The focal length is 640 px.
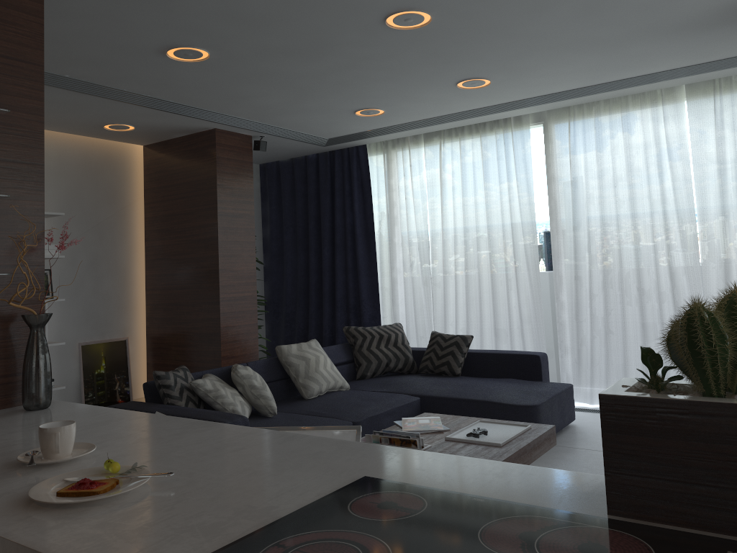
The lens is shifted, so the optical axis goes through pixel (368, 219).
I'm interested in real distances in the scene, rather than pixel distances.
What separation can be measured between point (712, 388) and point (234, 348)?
5001 mm

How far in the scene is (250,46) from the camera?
3735 mm

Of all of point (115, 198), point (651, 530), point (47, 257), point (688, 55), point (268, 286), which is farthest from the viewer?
point (268, 286)

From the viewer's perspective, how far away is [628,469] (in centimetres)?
108

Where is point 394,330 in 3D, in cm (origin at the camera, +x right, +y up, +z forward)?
(23, -98, 562)

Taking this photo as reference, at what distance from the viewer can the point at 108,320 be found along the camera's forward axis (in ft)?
19.5

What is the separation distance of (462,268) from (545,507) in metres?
5.07

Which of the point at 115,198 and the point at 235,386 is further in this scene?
the point at 115,198

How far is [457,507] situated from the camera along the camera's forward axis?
115 cm

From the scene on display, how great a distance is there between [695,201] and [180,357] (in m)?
4.64

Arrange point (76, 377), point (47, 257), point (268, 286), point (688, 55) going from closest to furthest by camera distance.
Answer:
1. point (688, 55)
2. point (47, 257)
3. point (76, 377)
4. point (268, 286)

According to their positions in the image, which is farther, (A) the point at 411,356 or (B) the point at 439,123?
(B) the point at 439,123

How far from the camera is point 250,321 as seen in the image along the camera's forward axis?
5836mm

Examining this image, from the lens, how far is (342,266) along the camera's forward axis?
6843mm

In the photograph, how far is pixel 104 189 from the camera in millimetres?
6014

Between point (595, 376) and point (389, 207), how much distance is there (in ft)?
8.38

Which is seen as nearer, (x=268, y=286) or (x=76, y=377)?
(x=76, y=377)

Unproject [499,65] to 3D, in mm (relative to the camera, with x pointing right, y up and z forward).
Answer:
(884, 1041, 4304)

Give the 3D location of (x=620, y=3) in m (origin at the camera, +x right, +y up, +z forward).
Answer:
(1.33, 1.14, 3.36)

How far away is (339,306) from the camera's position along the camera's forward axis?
22.3 feet

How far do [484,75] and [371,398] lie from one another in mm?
2417

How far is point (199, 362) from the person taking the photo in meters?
5.66

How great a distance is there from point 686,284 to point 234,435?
4.28 m
